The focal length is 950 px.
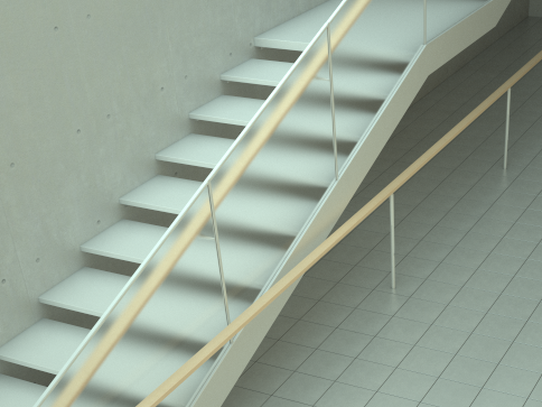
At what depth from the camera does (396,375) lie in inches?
257

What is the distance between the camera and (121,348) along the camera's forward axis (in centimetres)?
494

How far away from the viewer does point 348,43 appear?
6.68 m

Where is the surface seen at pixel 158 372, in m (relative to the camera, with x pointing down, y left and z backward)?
(0.92, 0.62, -5.24)

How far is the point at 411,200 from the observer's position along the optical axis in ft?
30.3

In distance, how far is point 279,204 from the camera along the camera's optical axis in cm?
616

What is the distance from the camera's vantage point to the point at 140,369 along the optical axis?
5.10 metres

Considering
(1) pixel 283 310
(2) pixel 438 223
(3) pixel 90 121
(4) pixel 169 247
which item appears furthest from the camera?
(2) pixel 438 223

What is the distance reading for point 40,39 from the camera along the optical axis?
648cm

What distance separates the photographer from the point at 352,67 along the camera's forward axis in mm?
6772

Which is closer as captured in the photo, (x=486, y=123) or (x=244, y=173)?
(x=244, y=173)

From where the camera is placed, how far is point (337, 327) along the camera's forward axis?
7.18 metres

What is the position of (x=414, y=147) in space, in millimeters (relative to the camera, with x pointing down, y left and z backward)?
(-575, -1545, -10473)

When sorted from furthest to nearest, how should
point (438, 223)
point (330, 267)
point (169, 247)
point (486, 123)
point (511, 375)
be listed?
1. point (486, 123)
2. point (438, 223)
3. point (330, 267)
4. point (511, 375)
5. point (169, 247)

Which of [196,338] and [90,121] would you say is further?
[90,121]

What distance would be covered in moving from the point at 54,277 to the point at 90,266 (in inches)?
14.3

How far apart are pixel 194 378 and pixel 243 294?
65cm

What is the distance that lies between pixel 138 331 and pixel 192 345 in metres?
0.52

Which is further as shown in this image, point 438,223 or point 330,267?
point 438,223

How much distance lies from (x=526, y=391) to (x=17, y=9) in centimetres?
397

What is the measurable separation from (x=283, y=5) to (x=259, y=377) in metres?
3.67

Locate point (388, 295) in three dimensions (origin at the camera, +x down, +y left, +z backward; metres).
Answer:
(0.72, -0.93, -7.57)

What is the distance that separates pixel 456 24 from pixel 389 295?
235cm
